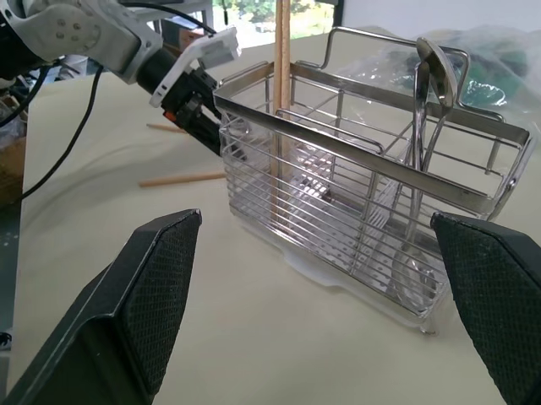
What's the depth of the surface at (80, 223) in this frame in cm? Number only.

33.9

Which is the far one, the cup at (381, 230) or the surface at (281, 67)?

Not in frame

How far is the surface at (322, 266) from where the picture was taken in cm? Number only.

28.8

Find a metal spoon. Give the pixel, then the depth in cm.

(433, 63), 20.3 cm

